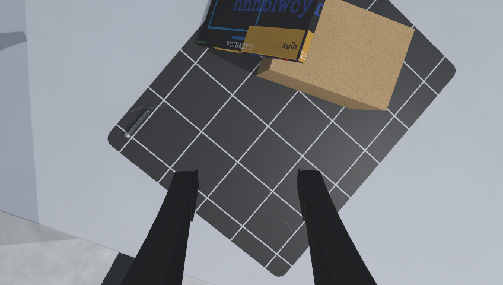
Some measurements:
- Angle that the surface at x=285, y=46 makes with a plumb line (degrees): 35 degrees
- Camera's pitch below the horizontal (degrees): 81 degrees
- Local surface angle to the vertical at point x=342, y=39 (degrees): 90 degrees
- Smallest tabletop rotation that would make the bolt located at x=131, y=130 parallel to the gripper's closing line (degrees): 50 degrees
